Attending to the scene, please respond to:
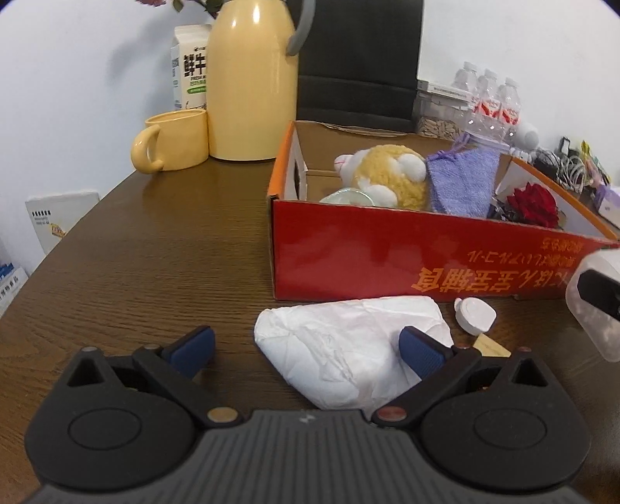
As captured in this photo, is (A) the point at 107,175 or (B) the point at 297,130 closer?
(B) the point at 297,130

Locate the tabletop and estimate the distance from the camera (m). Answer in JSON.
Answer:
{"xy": [155, 252], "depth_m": 0.220}

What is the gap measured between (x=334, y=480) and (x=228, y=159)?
1.366ft

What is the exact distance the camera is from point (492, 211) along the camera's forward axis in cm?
21.5

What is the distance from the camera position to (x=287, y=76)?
34.5 centimetres

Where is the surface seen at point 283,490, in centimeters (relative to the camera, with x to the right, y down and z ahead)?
(-0.4, 3.9, 3.7)

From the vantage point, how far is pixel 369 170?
195mm

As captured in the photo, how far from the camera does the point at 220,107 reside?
35.2 centimetres

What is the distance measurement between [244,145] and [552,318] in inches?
16.29

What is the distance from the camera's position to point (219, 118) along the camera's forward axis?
361mm

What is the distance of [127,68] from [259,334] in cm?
73.1

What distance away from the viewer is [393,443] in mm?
49

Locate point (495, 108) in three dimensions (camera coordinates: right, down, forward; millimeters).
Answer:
(434, -350, 501)

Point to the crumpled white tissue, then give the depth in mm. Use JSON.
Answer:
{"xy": [349, 341], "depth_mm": 139}

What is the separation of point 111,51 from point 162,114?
392 mm

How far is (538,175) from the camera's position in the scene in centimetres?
27.8

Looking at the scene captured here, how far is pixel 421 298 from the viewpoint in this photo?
17.4 centimetres

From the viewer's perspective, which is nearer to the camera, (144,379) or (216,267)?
(144,379)

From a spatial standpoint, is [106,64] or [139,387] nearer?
[139,387]
